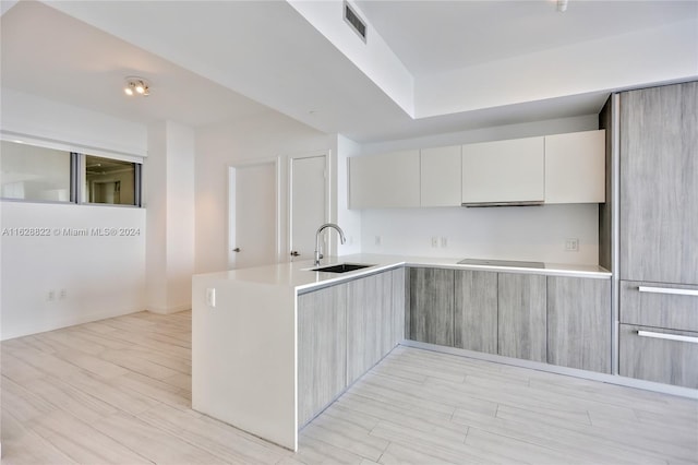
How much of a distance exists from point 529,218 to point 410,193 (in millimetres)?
1218

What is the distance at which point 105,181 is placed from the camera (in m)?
4.54

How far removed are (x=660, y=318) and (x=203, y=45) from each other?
367cm

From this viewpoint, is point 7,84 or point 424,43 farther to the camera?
point 7,84

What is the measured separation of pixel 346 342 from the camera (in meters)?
2.37

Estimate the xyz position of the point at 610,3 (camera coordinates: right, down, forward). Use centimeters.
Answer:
(172, -150, 219)

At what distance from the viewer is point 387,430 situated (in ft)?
6.59

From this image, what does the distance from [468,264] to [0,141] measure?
5.04m

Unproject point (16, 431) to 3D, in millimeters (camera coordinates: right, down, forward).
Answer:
(-1989, 1192, 1991)

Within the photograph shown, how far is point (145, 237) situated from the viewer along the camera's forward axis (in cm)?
486

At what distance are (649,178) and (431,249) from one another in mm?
1975

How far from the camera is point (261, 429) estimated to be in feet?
6.39

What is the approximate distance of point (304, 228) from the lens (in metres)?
4.02

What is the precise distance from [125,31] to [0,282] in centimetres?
339

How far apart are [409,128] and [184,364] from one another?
125 inches

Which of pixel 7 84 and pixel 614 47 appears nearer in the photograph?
pixel 614 47

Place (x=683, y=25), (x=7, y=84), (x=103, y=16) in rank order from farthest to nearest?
(x=7, y=84)
(x=683, y=25)
(x=103, y=16)

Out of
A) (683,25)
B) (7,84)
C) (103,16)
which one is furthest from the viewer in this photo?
(7,84)

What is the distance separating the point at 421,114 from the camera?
128 inches

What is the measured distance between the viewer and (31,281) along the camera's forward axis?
3.78 m

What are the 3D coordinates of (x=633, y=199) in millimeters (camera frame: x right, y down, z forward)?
(2162, -253, 2529)

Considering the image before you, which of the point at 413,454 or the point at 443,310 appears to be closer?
the point at 413,454

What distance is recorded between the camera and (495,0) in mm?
2178
